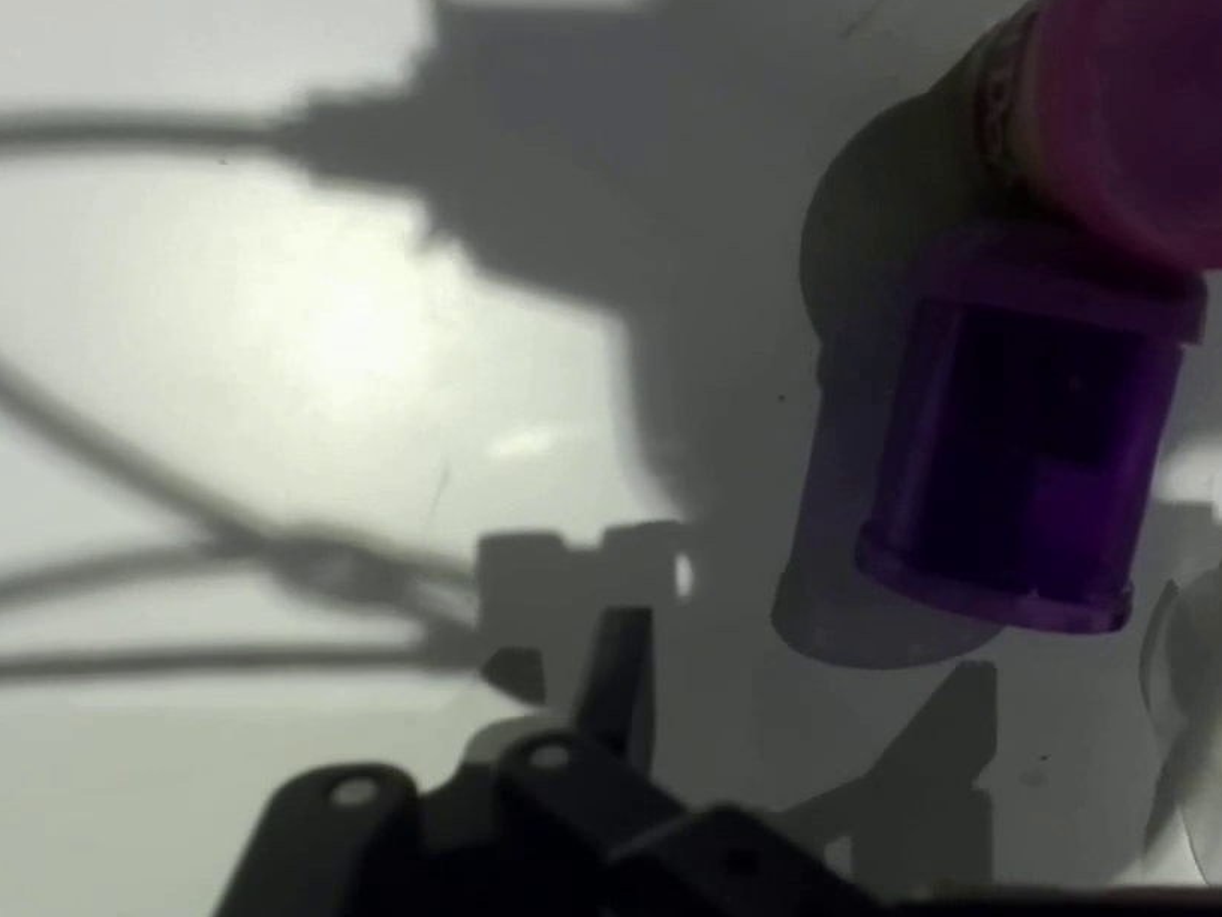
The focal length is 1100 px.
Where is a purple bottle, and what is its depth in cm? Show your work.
Pixel: (1056, 328)
Edge pixels: (984, 617), (1075, 232)
Span in the image = √((1075 - 984)² + (617 - 232)²) = 396 px
Actual span ≈ 5.8 cm
Distance = focal length × actual span / span in the image = 1100 × 5.8 / 396 = 16.1 cm
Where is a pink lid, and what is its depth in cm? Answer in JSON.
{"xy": [1215, 81], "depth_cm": 14.3}
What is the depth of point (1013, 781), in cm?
22.5
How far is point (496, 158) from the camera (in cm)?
18.2
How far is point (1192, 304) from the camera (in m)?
0.162
